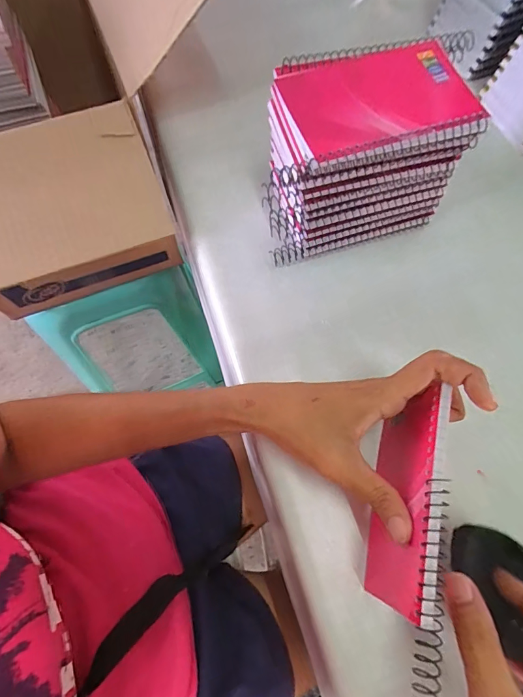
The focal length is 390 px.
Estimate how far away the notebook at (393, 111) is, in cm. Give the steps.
Edge pixels: (286, 145), (485, 109)
Actual span: about 14.0 cm
Span in pixels = sqrt((485 - 286)^2 + (145 - 109)^2) = 202 px
Depth = focal length * actual span / span in pixels = 390 * 14.0 / 202 = 27.0 cm
